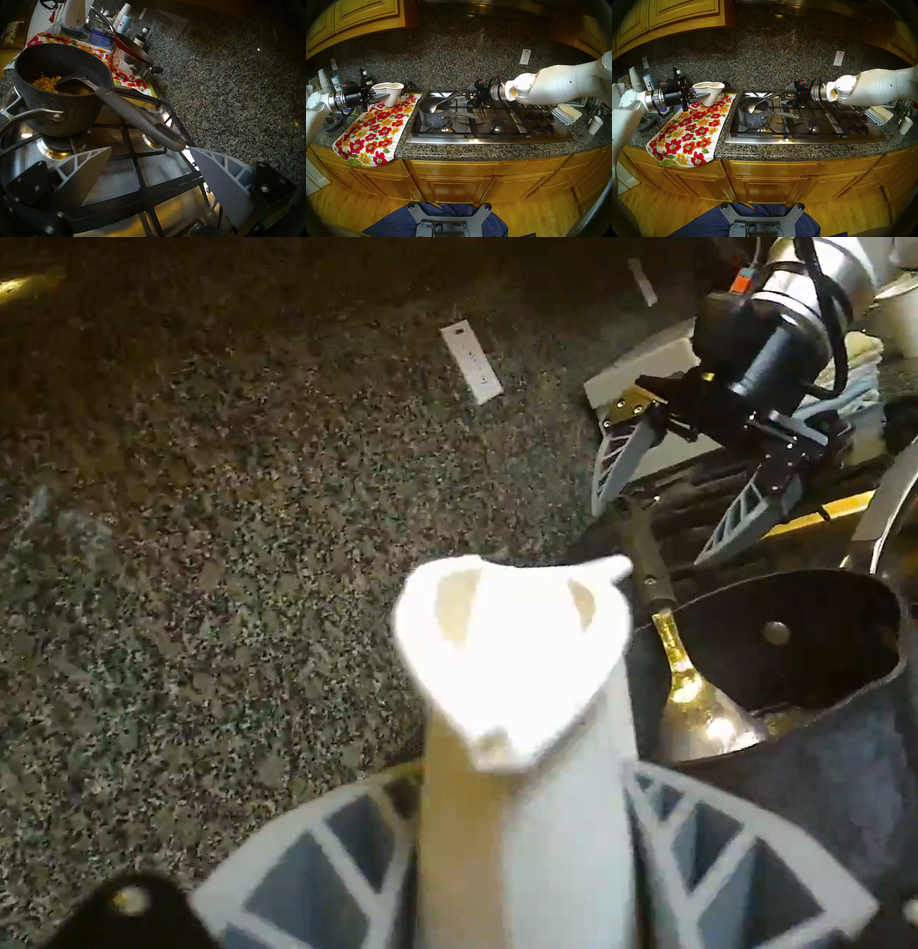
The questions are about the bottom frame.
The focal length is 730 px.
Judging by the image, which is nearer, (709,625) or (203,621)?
(709,625)

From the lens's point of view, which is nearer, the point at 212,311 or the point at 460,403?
the point at 212,311

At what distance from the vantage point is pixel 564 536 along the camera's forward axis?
105.8 centimetres

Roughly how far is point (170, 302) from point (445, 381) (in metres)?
0.37

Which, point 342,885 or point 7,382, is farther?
point 7,382

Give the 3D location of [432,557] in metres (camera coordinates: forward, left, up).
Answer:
(0.830, 0.032, 0.039)

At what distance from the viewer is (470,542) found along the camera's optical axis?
2.926ft

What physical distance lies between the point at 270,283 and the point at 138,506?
30.0 cm

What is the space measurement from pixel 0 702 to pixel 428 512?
48.5 cm

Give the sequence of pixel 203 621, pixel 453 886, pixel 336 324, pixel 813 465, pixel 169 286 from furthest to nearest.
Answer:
1. pixel 336 324
2. pixel 169 286
3. pixel 203 621
4. pixel 813 465
5. pixel 453 886

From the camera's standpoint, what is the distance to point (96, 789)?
510 mm

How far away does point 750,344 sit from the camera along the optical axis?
1.379ft

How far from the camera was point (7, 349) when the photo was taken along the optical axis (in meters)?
0.53

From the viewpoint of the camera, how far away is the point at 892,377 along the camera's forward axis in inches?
37.52

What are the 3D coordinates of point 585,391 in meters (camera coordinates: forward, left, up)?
(1.191, -0.209, 0.336)

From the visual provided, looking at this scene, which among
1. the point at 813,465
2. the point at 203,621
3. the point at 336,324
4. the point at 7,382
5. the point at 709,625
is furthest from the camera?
the point at 336,324

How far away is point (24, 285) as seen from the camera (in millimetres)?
544

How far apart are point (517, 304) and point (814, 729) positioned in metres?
1.02

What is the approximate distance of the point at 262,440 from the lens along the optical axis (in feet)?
2.27

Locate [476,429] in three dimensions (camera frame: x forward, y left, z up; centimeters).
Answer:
(95.9, -2.2, 21.5)

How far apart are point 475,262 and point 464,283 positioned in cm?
5.9

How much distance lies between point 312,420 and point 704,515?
1.487 feet

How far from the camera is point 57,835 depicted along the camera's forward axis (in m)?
0.48
